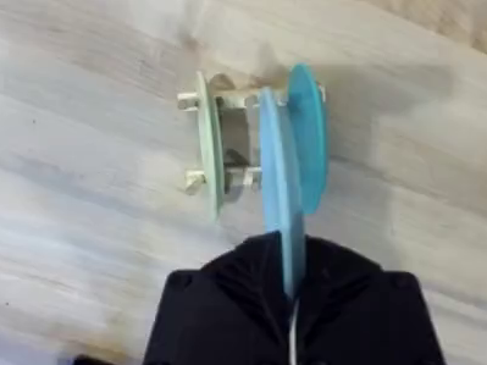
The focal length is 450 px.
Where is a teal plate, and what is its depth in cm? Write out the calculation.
Pixel: (314, 127)
Edges: (301, 63), (315, 209)
Span in the image = sqrt((315 - 301)**2 + (209 - 63)**2) = 147 px
Physical span ~ 10.5 cm
Depth = focal length * physical span / span in the image = 450 * 10.5 / 147 = 32.1 cm
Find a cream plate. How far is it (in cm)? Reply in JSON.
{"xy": [208, 144], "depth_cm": 29.9}
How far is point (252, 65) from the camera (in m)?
0.39
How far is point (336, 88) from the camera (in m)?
0.40
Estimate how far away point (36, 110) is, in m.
0.39
